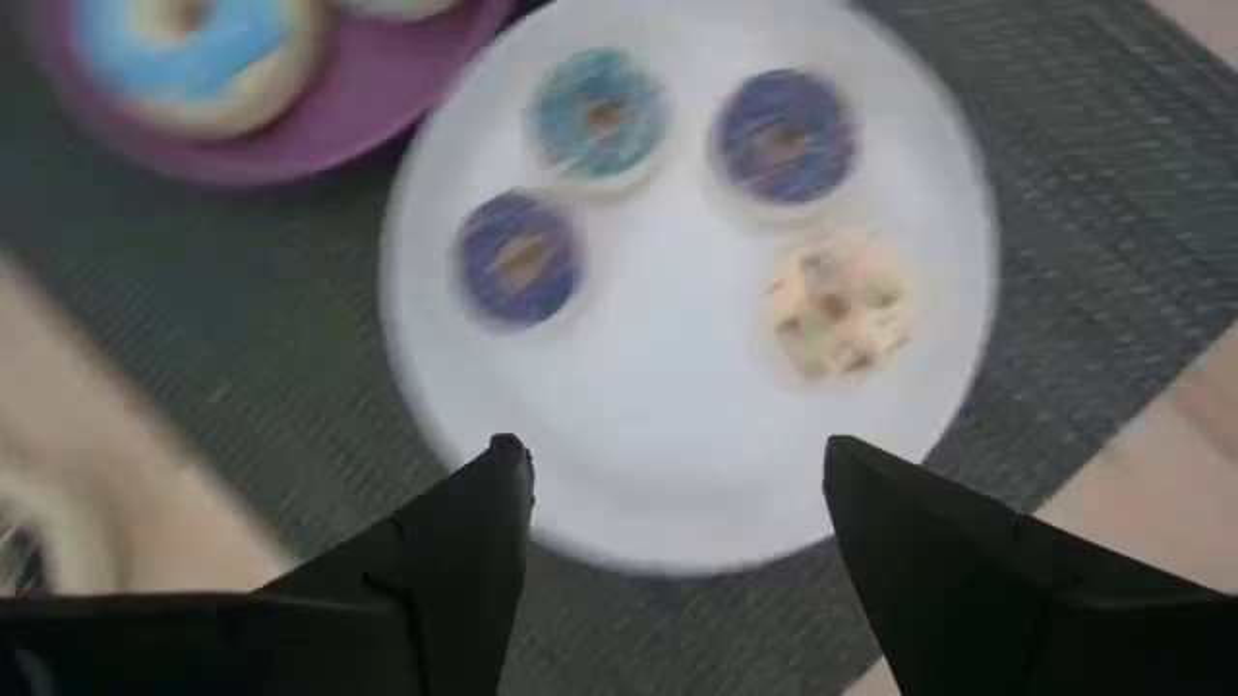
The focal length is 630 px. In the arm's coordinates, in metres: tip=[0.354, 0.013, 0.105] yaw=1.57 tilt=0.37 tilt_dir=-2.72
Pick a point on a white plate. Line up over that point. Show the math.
White plate: at (658, 435)
Spot straight below the gripper: (703, 402)
Error right in the image: about -0.016 m
Error up in the image: about -0.012 m
Image right, in the arm's axes = (cos(yaw), sin(yaw)) = (cos(1.57), sin(1.57)) = (0.001, 1.000)
Image up, in the arm's axes = (-sin(yaw), cos(yaw)) = (-1.000, 0.001)
Move = error right * image right + error up * image up = -0.016 * (0.001, 1.000) + (-0.012) * (-1.000, 0.001) = (0.012, -0.016) m
Goal = tip + move = (0.354, 0.013) + (0.012, -0.016) = (0.366, -0.003) m
Length of the move = sqrt(0.012^2 + (-0.016)^2) = 0.02000 m
Lined up before the move (within 0.02 m)? 0.02000 >= 0.02, so no
